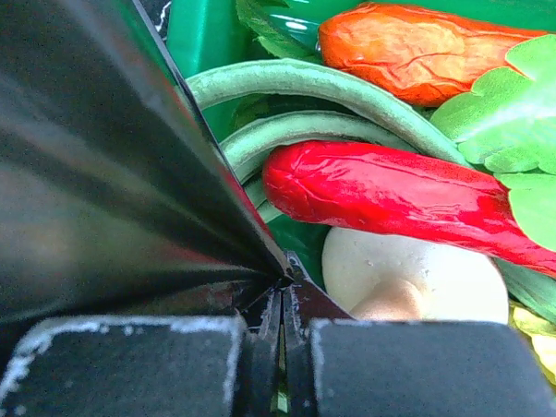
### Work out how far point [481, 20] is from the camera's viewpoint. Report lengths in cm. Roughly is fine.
13 centimetres.

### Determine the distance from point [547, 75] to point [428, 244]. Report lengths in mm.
68 millimetres.

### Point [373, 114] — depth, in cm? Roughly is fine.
12 centimetres.

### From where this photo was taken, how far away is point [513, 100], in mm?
121 millimetres.

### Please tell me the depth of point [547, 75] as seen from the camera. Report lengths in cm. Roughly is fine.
12 centimetres.

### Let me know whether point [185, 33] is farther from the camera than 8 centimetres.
Yep.

